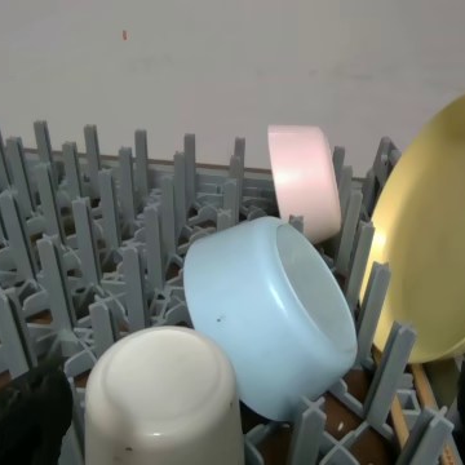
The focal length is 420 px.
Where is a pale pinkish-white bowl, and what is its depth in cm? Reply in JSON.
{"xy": [299, 144], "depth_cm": 34.8}
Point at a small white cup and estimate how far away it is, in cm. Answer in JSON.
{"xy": [160, 394], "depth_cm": 15.6}
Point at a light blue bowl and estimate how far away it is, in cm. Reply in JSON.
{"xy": [266, 301], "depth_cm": 19.9}
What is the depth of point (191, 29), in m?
0.527
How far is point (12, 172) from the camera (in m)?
0.429
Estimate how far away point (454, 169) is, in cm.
30.4
